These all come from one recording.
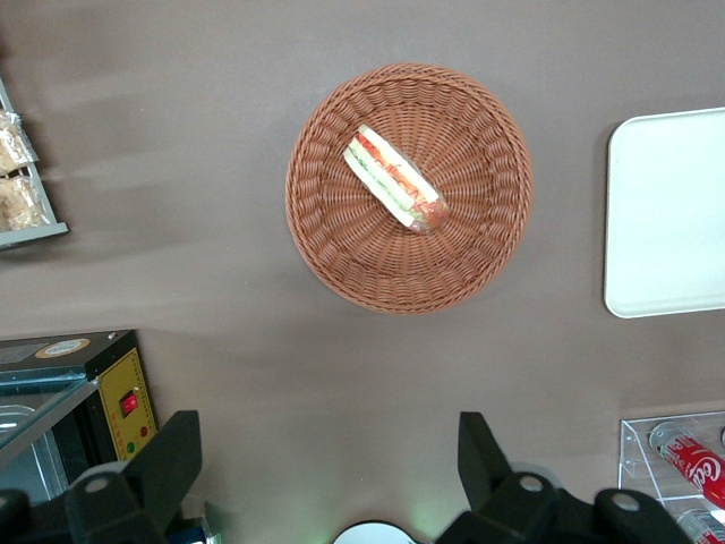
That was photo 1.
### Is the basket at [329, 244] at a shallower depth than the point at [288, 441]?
Yes.

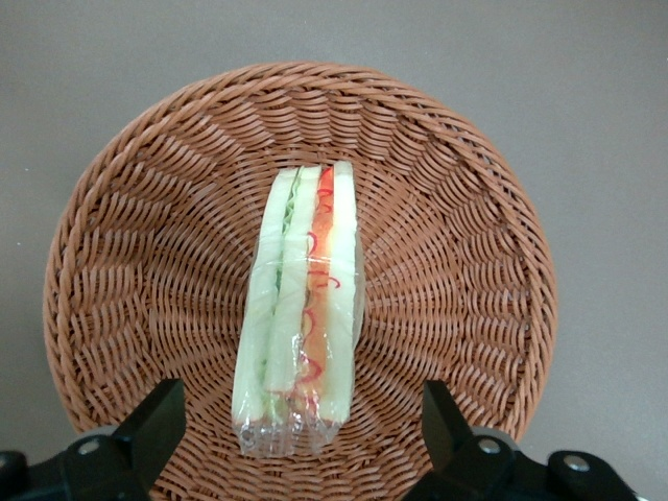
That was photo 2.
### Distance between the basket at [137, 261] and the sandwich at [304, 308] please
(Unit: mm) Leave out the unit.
143

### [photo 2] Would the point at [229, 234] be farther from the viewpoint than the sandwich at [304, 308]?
Yes.

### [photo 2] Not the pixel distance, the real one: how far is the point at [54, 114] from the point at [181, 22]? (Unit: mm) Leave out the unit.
102

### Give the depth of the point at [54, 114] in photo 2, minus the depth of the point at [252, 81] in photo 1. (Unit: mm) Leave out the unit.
-279

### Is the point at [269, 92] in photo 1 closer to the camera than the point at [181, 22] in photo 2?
No.

